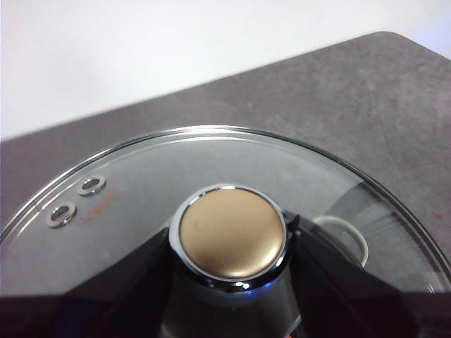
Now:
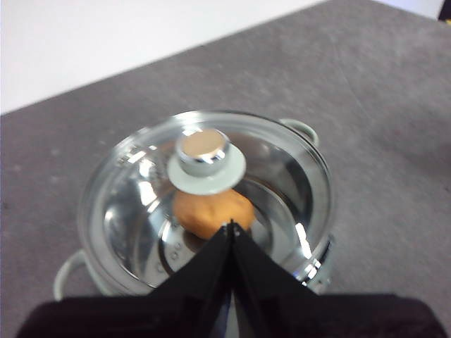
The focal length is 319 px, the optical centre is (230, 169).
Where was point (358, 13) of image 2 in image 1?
[397, 57]
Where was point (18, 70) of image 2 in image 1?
[37, 94]
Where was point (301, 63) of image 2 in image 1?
[337, 112]
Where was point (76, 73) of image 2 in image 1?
[98, 99]
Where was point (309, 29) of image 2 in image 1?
[345, 70]
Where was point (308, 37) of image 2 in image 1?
[344, 80]
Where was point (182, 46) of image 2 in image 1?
[211, 75]
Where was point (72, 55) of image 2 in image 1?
[96, 81]
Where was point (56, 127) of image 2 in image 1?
[73, 160]
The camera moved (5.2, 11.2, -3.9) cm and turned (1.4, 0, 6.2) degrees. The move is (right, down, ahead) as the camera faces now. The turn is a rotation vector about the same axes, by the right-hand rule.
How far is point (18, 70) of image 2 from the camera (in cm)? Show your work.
Match in image 1: (37, 94)
Lens distortion: small
Corrected for the turn = (37, 94) rotated by (-1.4, 0, -6.2) degrees = (31, 123)
Shift in y = 123 − 70 = 53 px
Pixels from centre = 123 − 169 = -46 px
Depth = (focal length × move down − pixels from centre × move ahead) / shift = (319 × 11.2 − (-46) × (-3.9)) / 53 = (3572.8 − 179.4) / 53 = 3393.4 / 53 = 64.0 cm
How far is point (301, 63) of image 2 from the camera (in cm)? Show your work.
Match in image 1: (337, 112)
Lens distortion: small
Corrected for the turn = (337, 112) rotated by (-1.4, 0, -6.2) degrees = (330, 109)
Shift in y = 109 − 63 = 46 px
Pixels from centre = 109 − 169 = -60 px
Depth = (focal length × move down − pixels from centre × move ahead) / shift = (319 × 11.2 − (-60) × (-3.9)) / 46 = (3572.8 − 234) / 46 = 3338.8 / 46 = 72.6 cm
